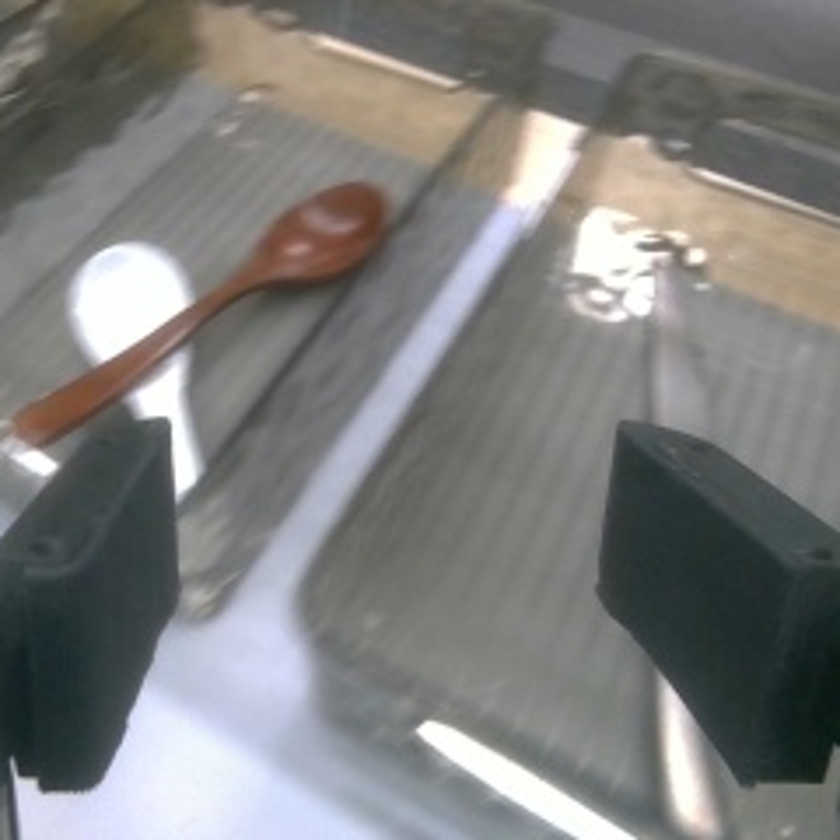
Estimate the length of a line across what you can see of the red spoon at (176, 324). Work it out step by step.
Actual span ~ 17.3 cm
Opposite edges: (11, 424), (383, 200)
Span in pixels = sqrt((383 - 11)**2 + (424 - 200)**2) = 434 px
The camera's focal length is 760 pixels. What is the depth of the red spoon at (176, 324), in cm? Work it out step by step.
Depth = focal length * actual span / span in pixels = 760 * 17.3 / 434 = 30.3 cm
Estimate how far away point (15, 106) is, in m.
0.367
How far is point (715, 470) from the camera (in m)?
0.085
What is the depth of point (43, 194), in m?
0.349
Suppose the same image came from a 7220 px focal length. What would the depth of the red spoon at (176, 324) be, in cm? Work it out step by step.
Depth = focal length * actual span / span in pixels = 7220 * 17.3 / 434 = 287.8 cm
